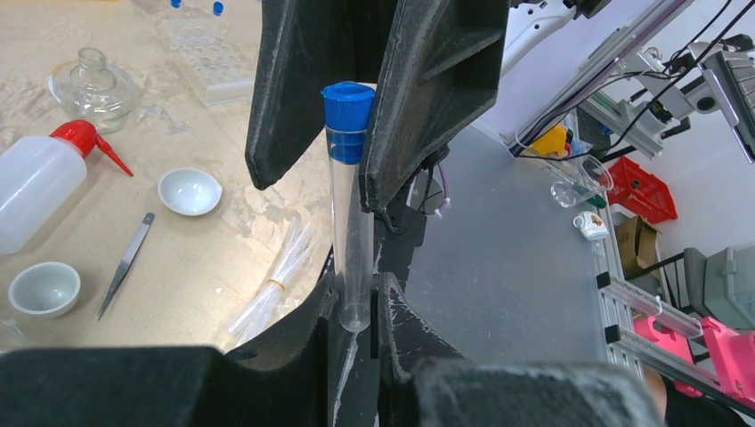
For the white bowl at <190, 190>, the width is 6.5cm.
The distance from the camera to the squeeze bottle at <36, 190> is 33.6cm.
